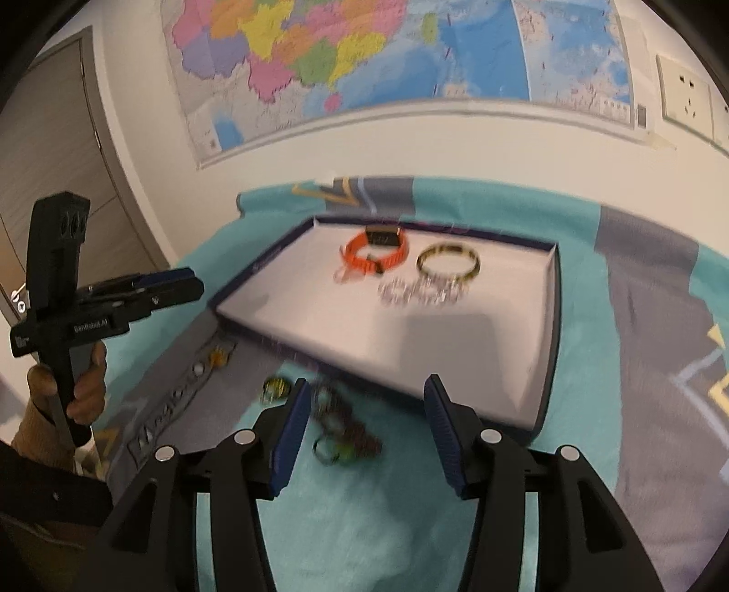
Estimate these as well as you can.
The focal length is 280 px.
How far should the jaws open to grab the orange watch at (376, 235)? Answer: 7.3 centimetres.
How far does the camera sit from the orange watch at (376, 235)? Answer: 30.3 centimetres.
